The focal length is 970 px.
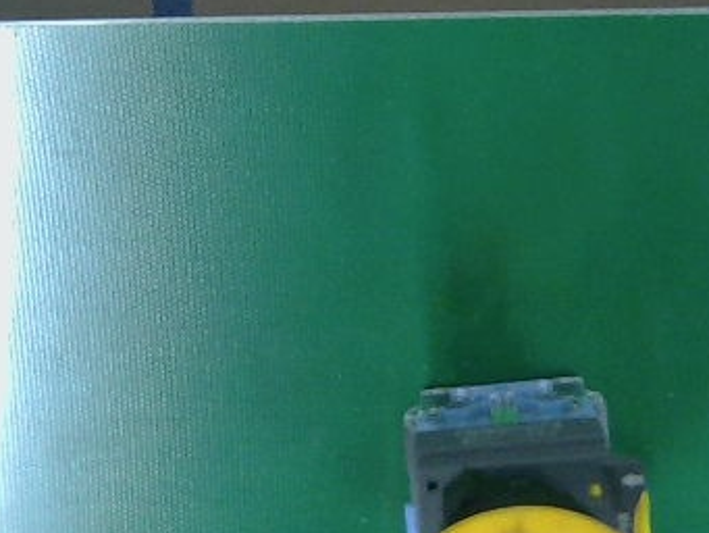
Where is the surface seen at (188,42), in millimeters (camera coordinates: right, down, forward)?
(-31, -42, 183)

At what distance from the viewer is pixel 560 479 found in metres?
0.174

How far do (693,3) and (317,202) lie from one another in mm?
118

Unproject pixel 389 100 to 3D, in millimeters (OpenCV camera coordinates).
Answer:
(7, -31, 180)

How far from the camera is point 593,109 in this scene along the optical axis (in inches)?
6.93

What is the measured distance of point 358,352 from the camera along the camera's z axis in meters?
0.192

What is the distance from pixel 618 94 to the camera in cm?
17.5

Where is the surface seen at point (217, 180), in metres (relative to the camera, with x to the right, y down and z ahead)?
(-0.026, -0.017, 0.188)

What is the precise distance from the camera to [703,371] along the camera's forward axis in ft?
0.604

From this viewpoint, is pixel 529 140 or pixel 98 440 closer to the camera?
pixel 529 140

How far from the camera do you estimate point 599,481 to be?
6.86 inches

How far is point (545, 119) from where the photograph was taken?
177mm

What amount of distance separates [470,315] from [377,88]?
47 mm

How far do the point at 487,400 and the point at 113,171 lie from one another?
8.4 cm

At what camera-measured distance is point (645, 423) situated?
0.615 ft

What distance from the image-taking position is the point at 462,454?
0.179 meters

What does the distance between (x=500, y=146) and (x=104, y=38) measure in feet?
0.252
